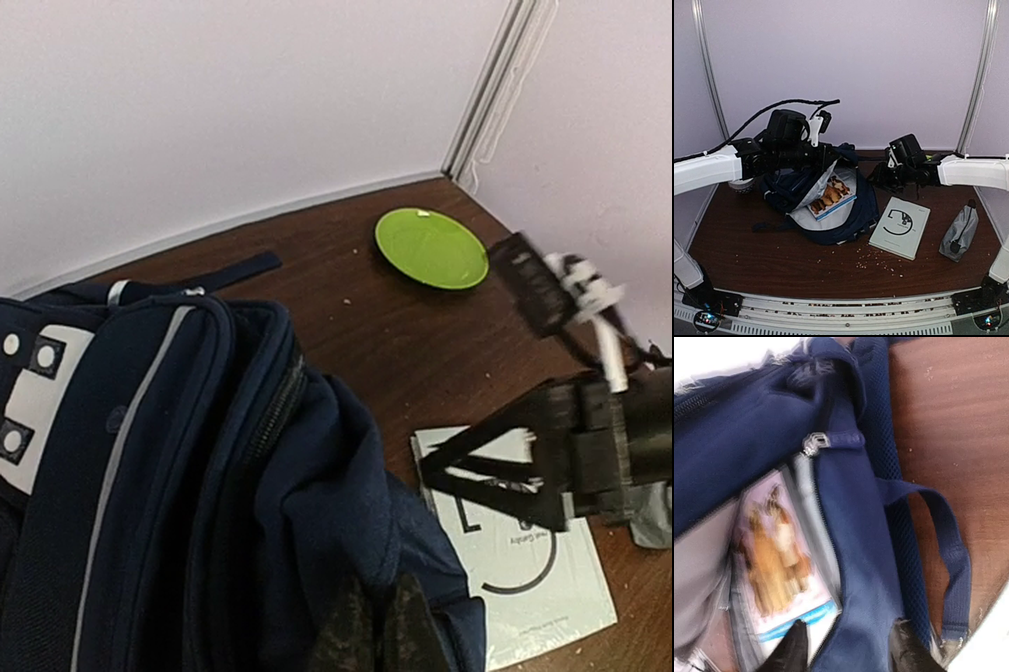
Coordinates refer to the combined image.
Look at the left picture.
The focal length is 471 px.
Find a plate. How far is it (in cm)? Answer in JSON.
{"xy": [432, 248], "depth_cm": 60.0}
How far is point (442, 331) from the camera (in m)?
0.523
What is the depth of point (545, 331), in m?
0.213
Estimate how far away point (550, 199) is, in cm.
69.0
